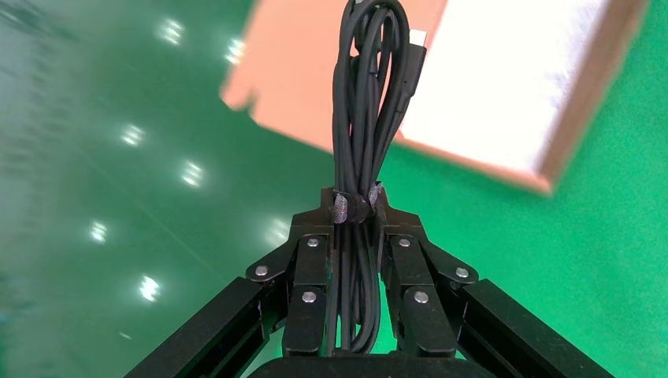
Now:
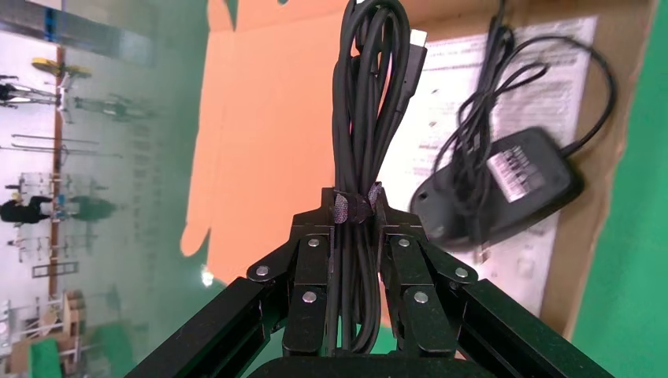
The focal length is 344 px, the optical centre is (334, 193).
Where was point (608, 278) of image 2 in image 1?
[595, 124]
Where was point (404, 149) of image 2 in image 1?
[460, 38]
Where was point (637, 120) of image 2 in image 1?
[633, 23]
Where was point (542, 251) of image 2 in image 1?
[554, 109]
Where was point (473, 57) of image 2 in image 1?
out of view
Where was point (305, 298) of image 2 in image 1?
on the gripper
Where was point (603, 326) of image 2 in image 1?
[585, 155]
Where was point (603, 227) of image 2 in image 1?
[598, 91]
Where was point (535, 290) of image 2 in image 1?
[544, 135]
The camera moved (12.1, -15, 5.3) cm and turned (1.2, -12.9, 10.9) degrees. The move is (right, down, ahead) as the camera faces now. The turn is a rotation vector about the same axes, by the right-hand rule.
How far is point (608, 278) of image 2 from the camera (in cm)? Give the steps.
Same point in image 1: (595, 124)
Lens distortion: small
Corrected for the turn = (595, 124) rotated by (-1.2, 12.9, -10.9) degrees = (719, 49)
Shift in y = 49 - 278 = -229 px
Pixels from centre = 49 - 193 = -144 px
Depth = (focal length * move down - pixels from centre * move ahead) / shift = (344 * (-15) - (-144) * 5.3) / (-229) = (-5160 - (-763.2)) / (-229) = -4396.8 / (-229) = 19.2 cm
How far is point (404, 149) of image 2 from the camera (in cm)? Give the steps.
Same point in image 1: (460, 38)
Lens distortion: small
Corrected for the turn = (460, 38) rotated by (-1.2, 12.9, -10.9) degrees = (519, 0)
Shift in y = 0 - 149 = -149 px
Pixels from centre = 0 - 193 = -193 px
Depth = (focal length * move down - pixels from centre * move ahead) / shift = (344 * (-15) - (-193) * 5.3) / (-149) = (-5160 - (-1022.9)) / (-149) = -4137.1 / (-149) = 27.8 cm
